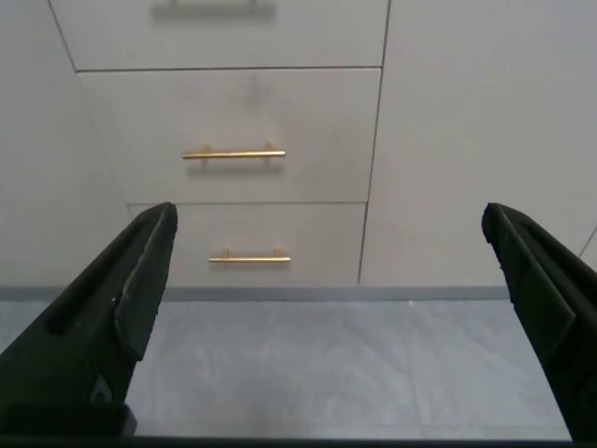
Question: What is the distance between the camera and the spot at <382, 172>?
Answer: 24.8 in.

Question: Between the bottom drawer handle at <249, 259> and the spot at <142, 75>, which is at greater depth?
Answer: The bottom drawer handle at <249, 259>.

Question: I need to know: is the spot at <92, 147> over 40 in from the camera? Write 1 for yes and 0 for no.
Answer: 0

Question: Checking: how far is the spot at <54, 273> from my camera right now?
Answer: 32.4 in.

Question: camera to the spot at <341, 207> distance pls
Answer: 26.8 in.

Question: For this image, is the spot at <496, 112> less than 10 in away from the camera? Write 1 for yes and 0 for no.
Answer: 0

